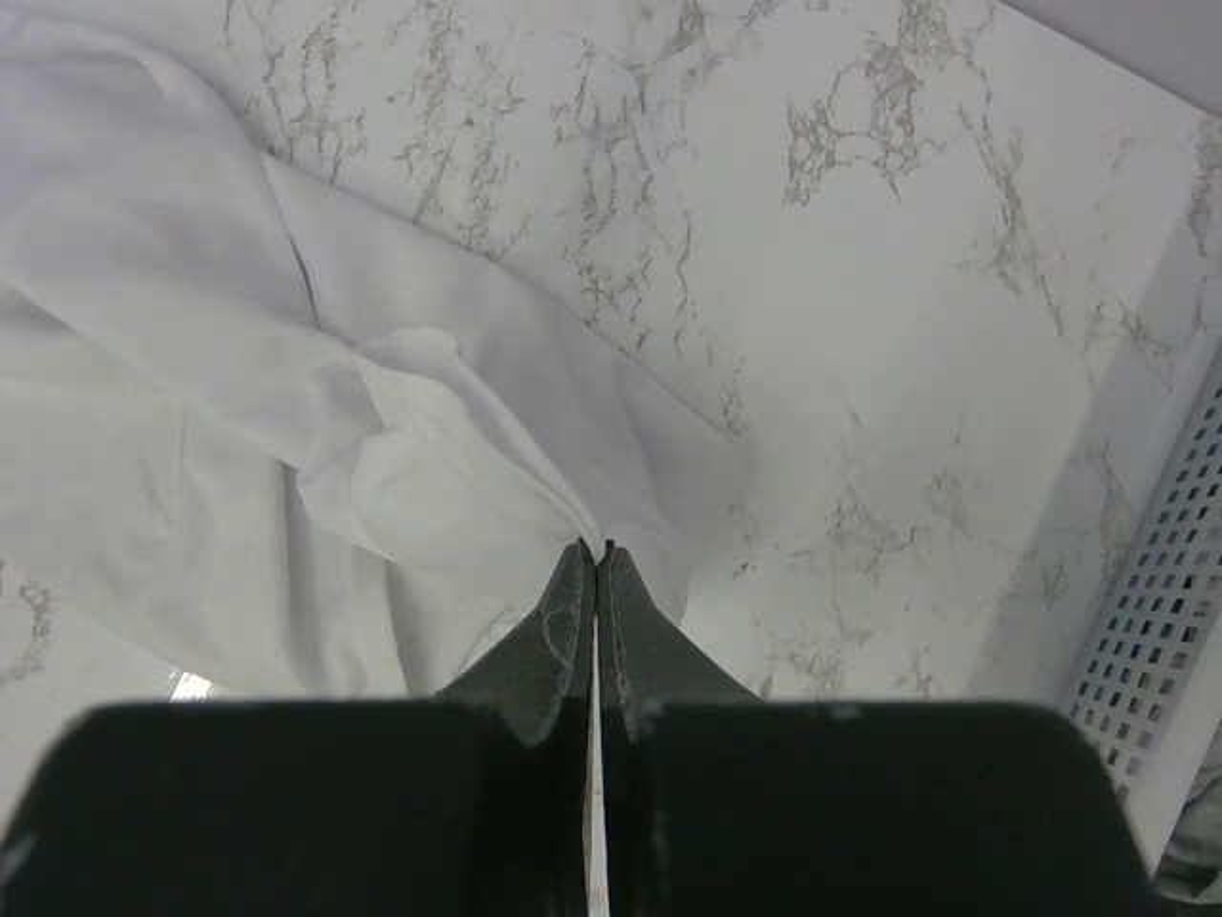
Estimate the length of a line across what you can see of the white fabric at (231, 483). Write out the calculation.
Actual span: about 21.6 cm
Endpoints: (134, 638), (398, 219)
Apparent span = sqrt((398 - 134)^2 + (638 - 219)^2) = 495 px
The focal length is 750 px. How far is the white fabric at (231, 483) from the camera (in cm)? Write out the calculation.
Depth = focal length * actual span / apparent span = 750 * 21.6 / 495 = 32.7 cm
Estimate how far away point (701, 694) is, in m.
0.078
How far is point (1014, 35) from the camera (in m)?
0.356
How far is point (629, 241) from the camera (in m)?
0.342
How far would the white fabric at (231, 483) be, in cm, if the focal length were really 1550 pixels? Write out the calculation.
Depth = focal length * actual span / apparent span = 1550 * 21.6 / 495 = 67.6 cm
